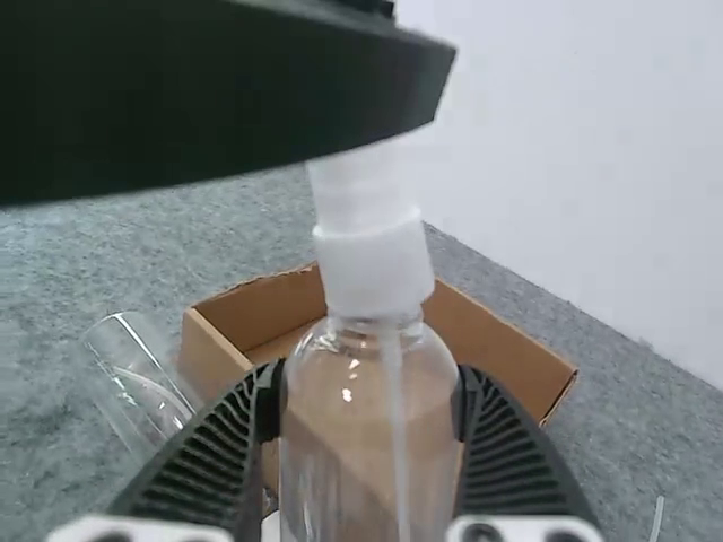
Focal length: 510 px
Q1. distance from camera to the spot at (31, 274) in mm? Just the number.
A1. 311

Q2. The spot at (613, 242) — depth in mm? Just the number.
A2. 443

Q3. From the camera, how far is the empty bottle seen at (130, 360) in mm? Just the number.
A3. 277

